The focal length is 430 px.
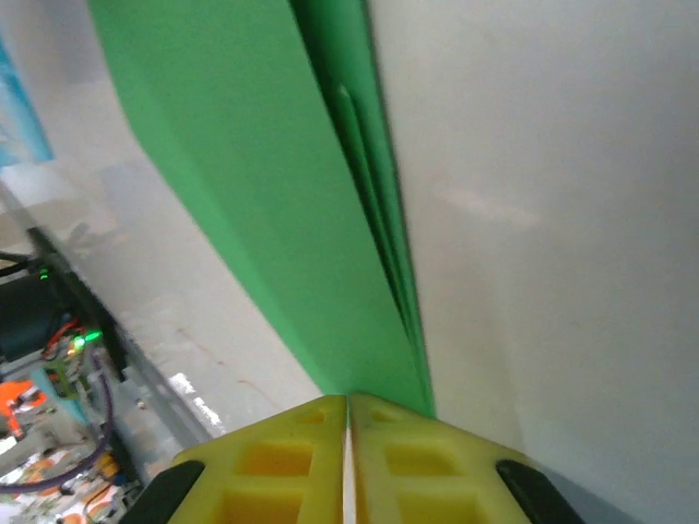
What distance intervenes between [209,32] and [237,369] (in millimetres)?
104

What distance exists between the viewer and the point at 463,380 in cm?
6.6

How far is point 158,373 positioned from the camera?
9.95 inches

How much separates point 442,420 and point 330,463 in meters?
0.02

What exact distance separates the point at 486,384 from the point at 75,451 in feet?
4.65

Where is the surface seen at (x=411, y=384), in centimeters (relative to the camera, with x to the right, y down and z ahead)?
(1.1, 2.2, 7.7)

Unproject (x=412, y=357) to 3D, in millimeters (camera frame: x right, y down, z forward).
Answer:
(11, 16, 73)

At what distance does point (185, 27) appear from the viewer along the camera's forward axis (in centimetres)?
8.0

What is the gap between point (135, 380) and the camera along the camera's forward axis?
33.5 centimetres

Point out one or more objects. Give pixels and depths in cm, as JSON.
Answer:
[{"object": "stacked green layers", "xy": [251, 198], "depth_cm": 8.9}]

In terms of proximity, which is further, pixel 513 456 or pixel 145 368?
pixel 145 368

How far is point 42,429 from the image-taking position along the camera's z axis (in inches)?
44.31

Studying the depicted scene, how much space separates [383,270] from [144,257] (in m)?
0.14

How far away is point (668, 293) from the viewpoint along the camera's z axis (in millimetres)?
41

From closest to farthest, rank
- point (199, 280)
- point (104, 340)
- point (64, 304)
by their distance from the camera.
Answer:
point (199, 280), point (104, 340), point (64, 304)

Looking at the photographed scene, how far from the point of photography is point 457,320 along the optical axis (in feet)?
0.20

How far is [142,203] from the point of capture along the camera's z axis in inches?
5.82

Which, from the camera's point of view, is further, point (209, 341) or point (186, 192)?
point (209, 341)
